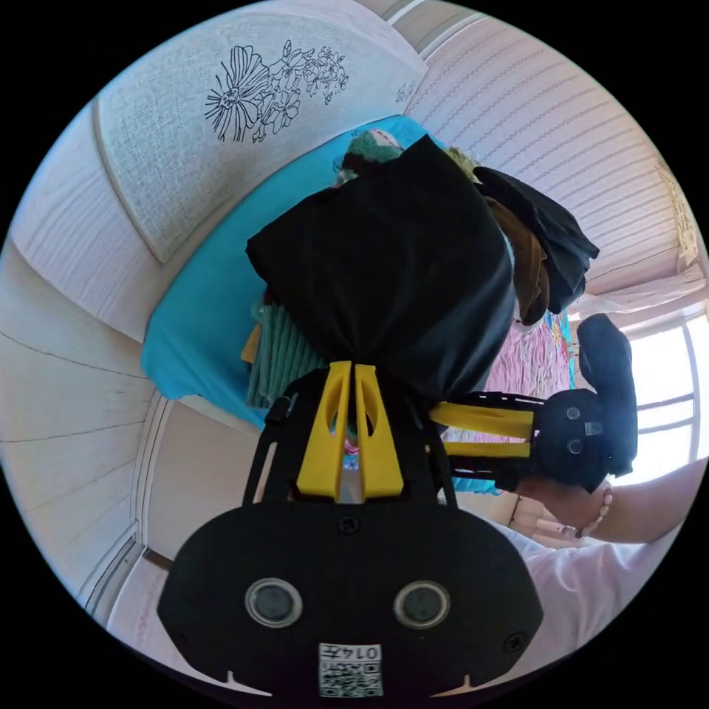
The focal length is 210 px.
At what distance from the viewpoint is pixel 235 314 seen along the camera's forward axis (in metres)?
0.290

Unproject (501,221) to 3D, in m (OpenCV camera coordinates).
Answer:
(0.246, -0.239, 0.255)

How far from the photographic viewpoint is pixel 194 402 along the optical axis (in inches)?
13.15

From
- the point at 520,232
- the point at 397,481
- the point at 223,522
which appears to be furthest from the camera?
the point at 520,232

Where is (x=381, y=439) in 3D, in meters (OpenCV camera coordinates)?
(0.009, 0.030, 0.076)

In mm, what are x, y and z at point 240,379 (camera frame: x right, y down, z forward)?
(-183, 27, 295)

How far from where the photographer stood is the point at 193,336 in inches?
10.29

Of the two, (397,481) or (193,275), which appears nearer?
(397,481)

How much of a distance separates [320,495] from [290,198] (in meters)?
0.513

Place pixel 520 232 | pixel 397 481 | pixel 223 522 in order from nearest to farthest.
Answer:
pixel 223 522 < pixel 397 481 < pixel 520 232

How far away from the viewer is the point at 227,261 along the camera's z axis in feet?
0.946

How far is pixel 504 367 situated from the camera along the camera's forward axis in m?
0.581

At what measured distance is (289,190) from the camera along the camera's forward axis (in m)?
0.355

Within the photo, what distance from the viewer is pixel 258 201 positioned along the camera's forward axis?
31.9 cm

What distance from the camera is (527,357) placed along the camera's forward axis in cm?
71.4

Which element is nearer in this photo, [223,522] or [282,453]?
[223,522]

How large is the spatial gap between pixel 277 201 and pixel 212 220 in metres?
0.144

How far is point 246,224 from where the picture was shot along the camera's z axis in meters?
0.307

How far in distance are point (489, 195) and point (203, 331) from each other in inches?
21.36

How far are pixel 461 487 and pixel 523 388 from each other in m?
0.467

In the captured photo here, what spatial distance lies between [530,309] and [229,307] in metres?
0.501

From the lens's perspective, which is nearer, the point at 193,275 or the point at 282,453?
the point at 282,453

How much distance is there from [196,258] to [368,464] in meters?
0.401
